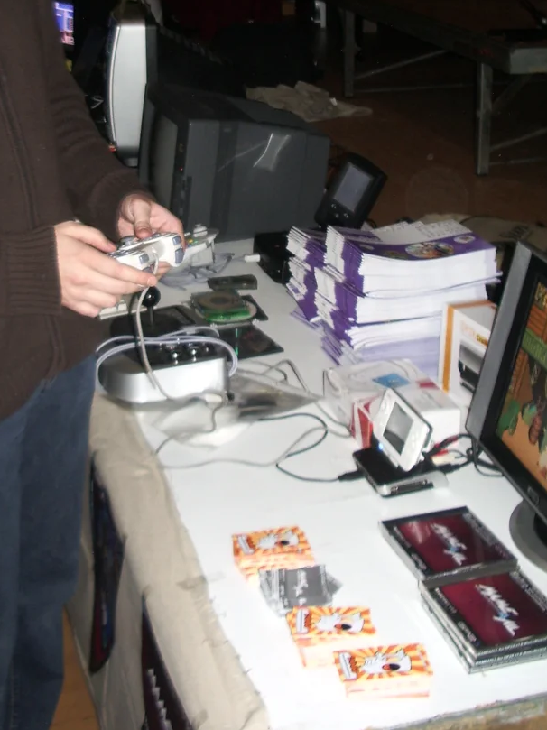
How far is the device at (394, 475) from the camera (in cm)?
170.6
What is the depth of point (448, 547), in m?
1.51
